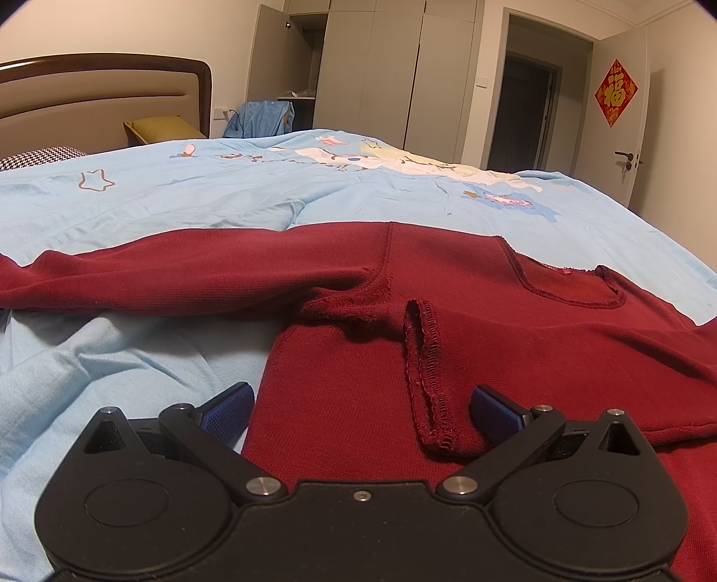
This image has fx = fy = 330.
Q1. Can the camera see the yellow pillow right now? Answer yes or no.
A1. Yes

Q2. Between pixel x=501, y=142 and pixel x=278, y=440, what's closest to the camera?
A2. Pixel x=278, y=440

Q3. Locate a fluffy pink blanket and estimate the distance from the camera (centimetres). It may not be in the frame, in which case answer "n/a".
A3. n/a

